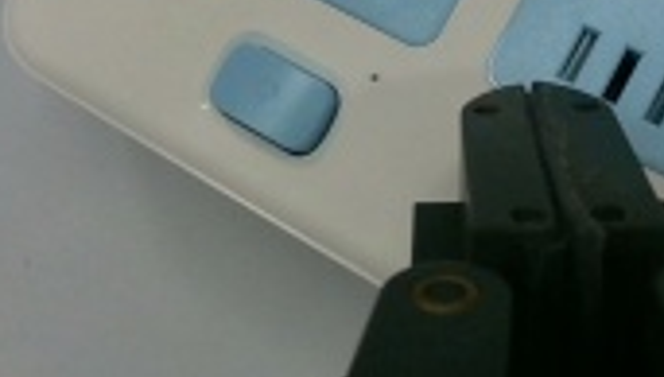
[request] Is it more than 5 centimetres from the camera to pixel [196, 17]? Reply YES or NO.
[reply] YES
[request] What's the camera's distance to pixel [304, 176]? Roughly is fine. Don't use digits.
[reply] twelve centimetres
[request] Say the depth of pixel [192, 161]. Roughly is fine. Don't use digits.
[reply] thirteen centimetres
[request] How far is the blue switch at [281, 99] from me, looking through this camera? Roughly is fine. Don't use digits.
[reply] twelve centimetres
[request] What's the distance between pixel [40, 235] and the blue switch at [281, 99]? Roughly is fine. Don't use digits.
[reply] seven centimetres
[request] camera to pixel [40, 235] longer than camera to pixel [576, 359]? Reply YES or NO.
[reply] YES
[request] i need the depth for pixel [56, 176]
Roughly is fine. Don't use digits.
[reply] seventeen centimetres
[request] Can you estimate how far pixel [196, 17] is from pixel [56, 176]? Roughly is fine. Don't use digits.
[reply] six centimetres
